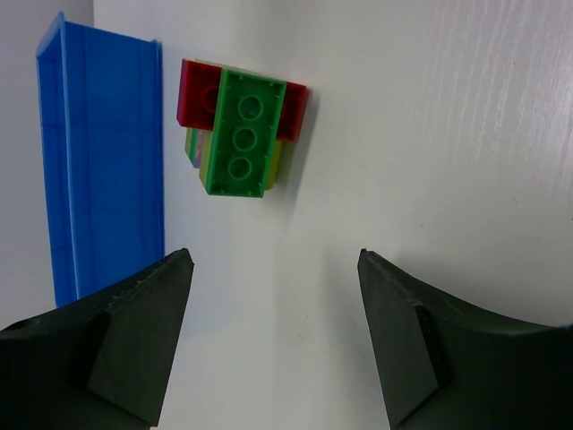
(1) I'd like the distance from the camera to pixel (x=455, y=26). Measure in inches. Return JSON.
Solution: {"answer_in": 5.2}
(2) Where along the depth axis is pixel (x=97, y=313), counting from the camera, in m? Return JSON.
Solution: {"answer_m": 0.081}
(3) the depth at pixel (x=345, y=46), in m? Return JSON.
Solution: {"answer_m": 0.171}
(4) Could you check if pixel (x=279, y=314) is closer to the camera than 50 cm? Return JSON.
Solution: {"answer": true}
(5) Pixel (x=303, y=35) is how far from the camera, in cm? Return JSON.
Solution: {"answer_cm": 19.3}
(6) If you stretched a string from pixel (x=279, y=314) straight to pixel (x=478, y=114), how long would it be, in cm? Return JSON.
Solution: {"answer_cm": 16.4}
